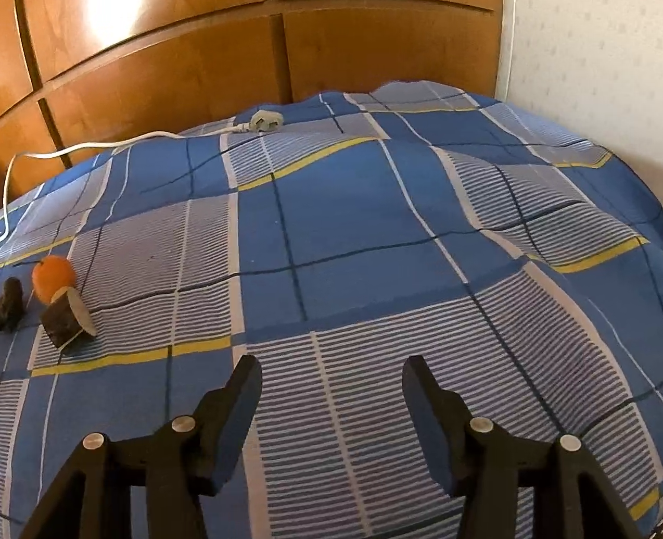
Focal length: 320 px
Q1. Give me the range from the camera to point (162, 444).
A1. 2.4 inches

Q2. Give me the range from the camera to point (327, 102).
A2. 16.2 inches

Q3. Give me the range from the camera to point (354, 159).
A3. 9.7 inches

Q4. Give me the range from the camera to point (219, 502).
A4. 3.9 inches

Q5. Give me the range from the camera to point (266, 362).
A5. 5.9 inches

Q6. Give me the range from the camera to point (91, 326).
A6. 6.5 inches

